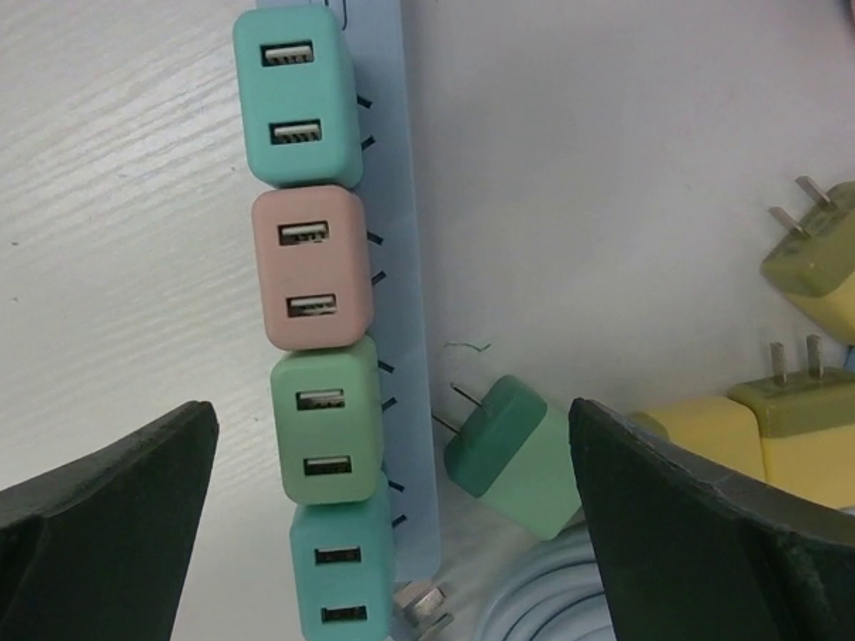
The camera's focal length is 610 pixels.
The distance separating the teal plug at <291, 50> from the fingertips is 8.9 centimetres.
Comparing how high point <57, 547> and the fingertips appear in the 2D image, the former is lower.
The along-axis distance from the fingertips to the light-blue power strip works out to 7.0 centimetres.
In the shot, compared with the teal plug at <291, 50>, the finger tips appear lower.
